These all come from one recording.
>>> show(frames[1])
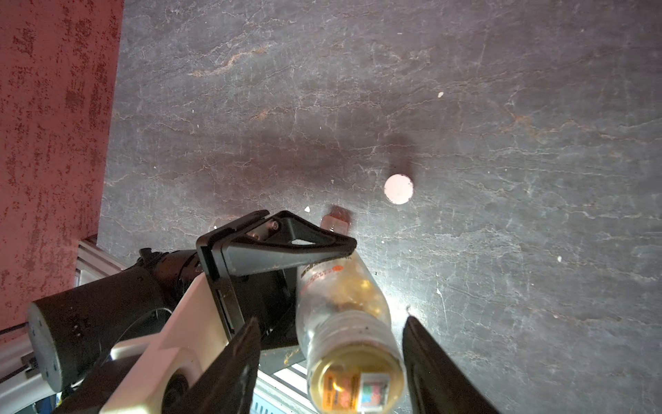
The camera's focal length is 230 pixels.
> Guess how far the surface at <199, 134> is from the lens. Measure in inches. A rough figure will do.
17
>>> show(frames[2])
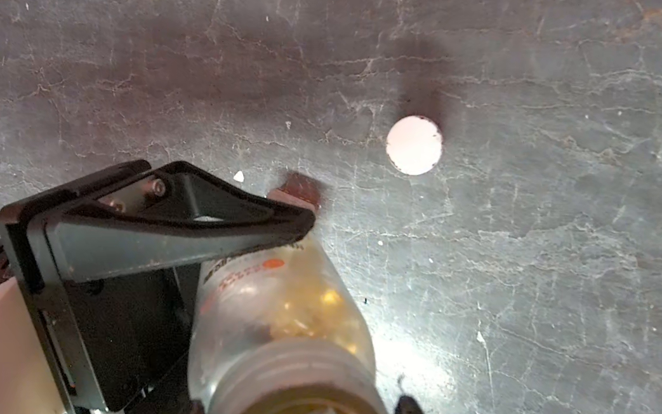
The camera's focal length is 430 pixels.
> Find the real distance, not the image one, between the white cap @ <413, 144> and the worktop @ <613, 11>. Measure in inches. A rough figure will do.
6
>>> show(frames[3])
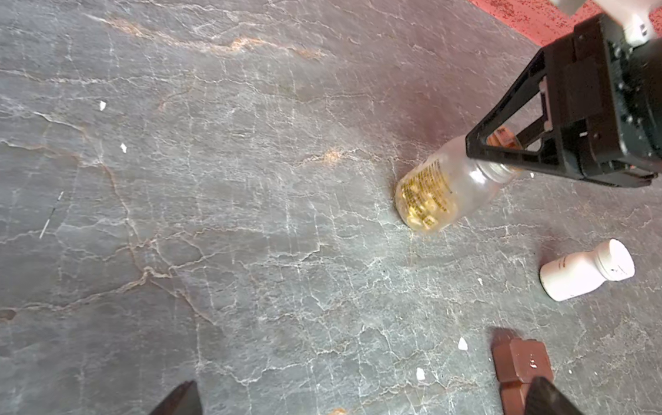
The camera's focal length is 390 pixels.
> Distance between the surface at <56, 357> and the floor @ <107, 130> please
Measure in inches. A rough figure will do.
5
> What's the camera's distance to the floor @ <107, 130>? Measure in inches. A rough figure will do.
10
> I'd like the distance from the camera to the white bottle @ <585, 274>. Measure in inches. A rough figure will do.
13
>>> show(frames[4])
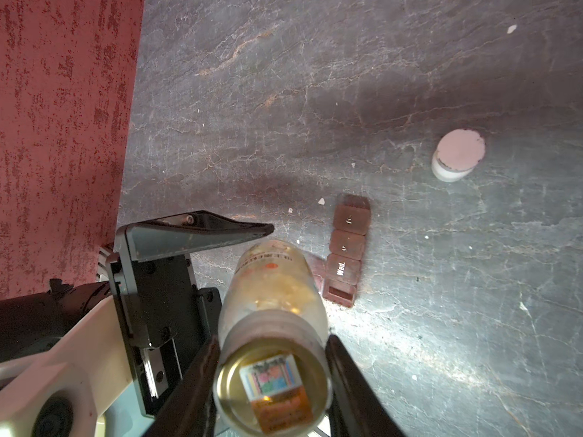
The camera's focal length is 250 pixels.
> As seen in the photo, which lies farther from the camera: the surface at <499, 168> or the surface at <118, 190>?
surface at <118, 190>
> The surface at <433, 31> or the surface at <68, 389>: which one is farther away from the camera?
surface at <433, 31>
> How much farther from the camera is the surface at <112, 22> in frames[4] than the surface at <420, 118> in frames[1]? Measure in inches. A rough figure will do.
8
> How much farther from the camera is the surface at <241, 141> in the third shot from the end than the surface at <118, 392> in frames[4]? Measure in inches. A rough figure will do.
9
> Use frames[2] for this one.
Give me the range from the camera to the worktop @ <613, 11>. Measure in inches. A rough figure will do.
11
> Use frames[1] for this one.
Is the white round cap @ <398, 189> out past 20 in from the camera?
no
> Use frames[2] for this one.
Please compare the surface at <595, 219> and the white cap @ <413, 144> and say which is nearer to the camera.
white cap @ <413, 144>
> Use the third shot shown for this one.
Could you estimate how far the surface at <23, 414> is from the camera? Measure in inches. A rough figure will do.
7
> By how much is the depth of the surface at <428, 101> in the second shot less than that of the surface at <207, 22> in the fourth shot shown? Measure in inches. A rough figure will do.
5
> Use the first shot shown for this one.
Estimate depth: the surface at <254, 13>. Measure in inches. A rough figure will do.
15
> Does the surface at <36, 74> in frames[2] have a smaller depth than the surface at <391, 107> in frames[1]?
no
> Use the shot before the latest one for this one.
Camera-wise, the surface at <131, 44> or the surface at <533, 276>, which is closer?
surface at <131, 44>
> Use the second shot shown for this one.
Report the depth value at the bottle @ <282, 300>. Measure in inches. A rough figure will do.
4
